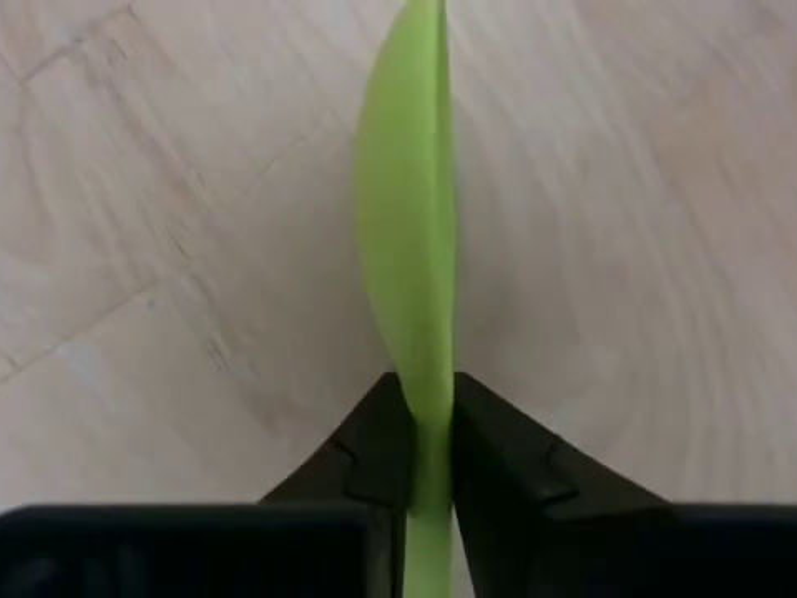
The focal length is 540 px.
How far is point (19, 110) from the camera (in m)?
0.088
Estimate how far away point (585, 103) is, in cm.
9.1
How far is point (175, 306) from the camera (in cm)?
9.5
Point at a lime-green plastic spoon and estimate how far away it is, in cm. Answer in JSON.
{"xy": [410, 215], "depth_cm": 8.8}
